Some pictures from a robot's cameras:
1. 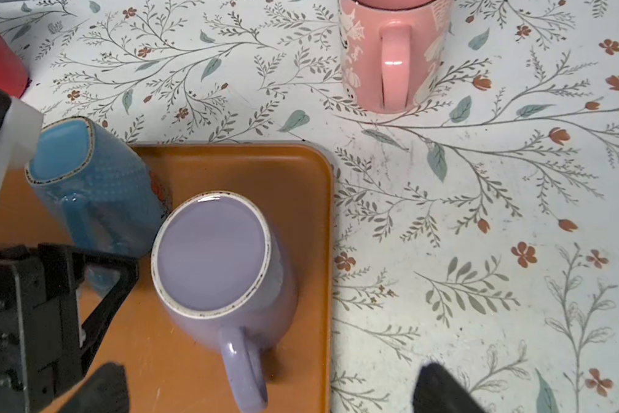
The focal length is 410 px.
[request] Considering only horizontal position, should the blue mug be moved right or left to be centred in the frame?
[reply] right
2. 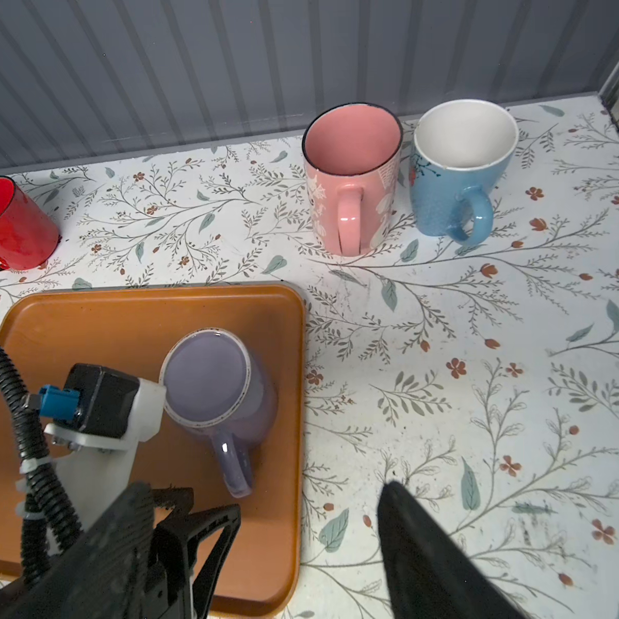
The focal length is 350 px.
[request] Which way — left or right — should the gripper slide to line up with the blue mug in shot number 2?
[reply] right
